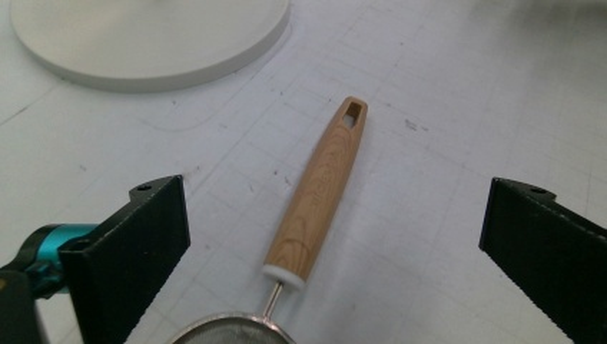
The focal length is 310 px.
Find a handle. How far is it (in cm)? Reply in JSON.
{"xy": [294, 251], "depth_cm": 14.0}
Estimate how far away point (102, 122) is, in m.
0.19
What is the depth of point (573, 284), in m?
0.07
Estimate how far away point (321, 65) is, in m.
0.23
